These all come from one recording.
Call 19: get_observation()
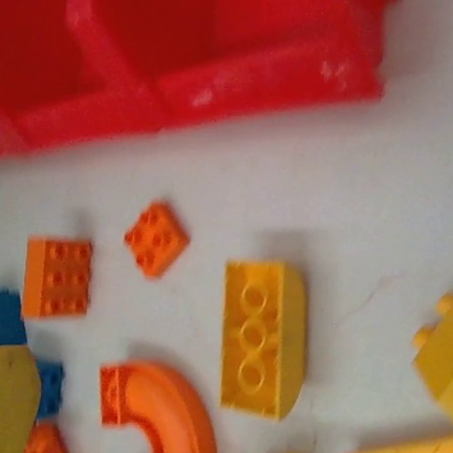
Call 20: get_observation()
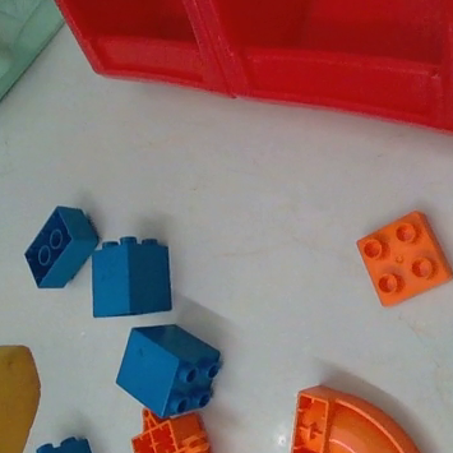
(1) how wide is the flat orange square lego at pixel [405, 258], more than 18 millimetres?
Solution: yep
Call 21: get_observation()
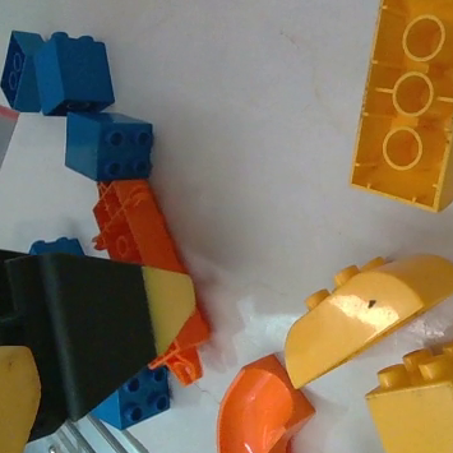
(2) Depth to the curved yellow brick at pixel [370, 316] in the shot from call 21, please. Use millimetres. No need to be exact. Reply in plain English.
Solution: The curved yellow brick at pixel [370, 316] in the shot from call 21 appears at a camera distance of 151 millimetres.
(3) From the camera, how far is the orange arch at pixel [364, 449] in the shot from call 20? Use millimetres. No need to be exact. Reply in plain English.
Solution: Looking through the camera, the orange arch at pixel [364, 449] in the shot from call 20 is about 205 millimetres away.
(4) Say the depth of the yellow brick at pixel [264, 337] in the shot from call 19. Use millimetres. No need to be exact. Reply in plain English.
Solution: The depth of the yellow brick at pixel [264, 337] in the shot from call 19 is 209 millimetres.
